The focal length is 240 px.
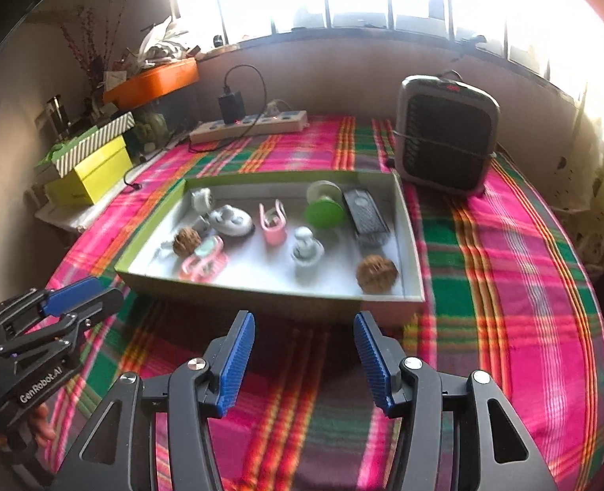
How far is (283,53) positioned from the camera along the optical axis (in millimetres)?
441

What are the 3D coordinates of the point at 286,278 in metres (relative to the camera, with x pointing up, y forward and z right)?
(-0.025, 0.187, -0.012)

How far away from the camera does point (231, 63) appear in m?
0.48

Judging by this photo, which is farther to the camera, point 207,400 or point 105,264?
point 105,264

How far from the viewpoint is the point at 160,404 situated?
0.194 ft

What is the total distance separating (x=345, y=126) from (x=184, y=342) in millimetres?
446

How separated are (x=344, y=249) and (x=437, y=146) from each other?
153 mm

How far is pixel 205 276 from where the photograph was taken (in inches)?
7.22

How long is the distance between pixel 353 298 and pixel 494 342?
121 mm

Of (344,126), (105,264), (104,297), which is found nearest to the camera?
(104,297)

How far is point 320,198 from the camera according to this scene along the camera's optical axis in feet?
0.69

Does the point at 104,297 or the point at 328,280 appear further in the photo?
the point at 328,280

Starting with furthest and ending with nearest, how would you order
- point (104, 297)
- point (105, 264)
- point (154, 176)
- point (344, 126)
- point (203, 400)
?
point (344, 126)
point (154, 176)
point (105, 264)
point (104, 297)
point (203, 400)

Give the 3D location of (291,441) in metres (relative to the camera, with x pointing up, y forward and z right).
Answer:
(-0.111, 0.105, -0.006)

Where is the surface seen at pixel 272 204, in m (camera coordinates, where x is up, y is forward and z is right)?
(0.045, 0.258, -0.031)

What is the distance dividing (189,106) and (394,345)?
716mm

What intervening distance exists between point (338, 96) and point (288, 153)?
26.1 centimetres

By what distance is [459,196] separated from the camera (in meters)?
0.25

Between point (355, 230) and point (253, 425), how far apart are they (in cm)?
15.8

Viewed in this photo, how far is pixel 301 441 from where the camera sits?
0.346 feet

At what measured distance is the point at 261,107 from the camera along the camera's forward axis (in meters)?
0.55

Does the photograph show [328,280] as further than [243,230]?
No

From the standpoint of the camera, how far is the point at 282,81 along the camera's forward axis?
488 mm
